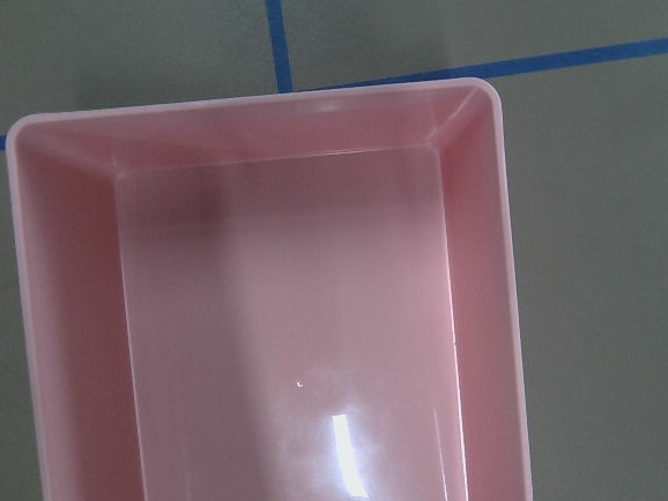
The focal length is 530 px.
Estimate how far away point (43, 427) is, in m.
0.27
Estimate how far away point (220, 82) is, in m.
0.36
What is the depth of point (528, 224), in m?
0.37
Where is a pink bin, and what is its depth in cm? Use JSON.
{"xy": [267, 282], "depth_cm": 36.6}
